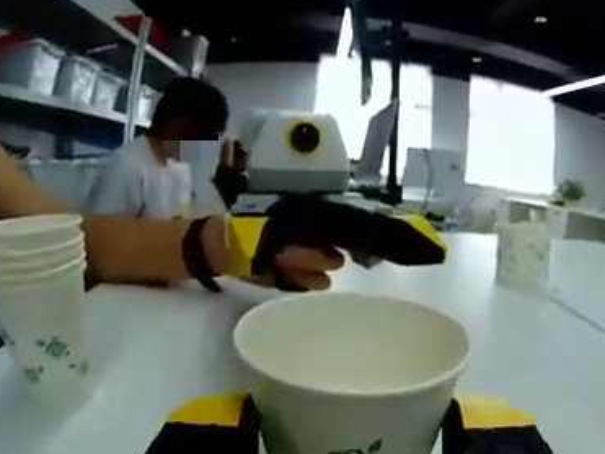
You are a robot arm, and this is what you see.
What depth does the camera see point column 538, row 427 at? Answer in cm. 14.1
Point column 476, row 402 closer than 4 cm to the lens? No
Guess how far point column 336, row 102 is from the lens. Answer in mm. 4733
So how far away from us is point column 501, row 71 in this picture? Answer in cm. 424.2
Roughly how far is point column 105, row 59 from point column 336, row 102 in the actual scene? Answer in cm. 331.7
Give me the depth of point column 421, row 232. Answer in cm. 19.4
